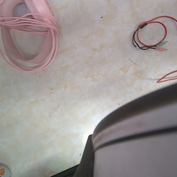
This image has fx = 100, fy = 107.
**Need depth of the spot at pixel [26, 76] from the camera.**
34.6 cm

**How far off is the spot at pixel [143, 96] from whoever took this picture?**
6.1 cm

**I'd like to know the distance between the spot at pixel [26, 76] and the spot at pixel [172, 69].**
50.5 cm

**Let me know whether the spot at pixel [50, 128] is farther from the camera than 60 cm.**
no

